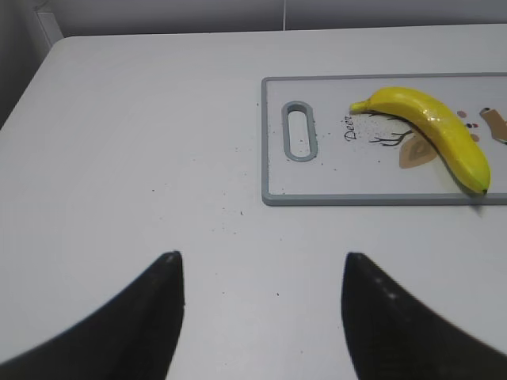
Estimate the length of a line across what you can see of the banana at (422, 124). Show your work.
True size ≈ 15.9 cm
Edge pixels: (373, 93), (488, 167)
Apparent size = √((488 - 373)² + (167 - 93)²) = 137 px
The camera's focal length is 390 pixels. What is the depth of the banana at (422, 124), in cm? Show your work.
Distance = focal length × true size / apparent size = 390 × 15.9 / 137 = 45.3 cm
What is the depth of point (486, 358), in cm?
6.7
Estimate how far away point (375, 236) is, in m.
0.391
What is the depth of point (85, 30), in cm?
69.1
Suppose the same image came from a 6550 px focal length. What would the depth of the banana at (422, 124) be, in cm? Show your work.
Distance = focal length × true size / apparent size = 6550 × 15.9 / 137 = 760.2 cm
